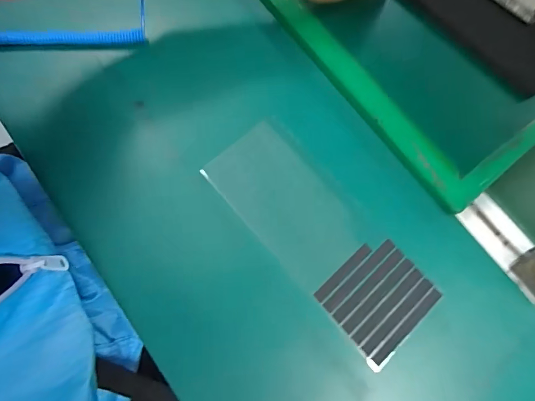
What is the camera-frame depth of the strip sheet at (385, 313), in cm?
32.7
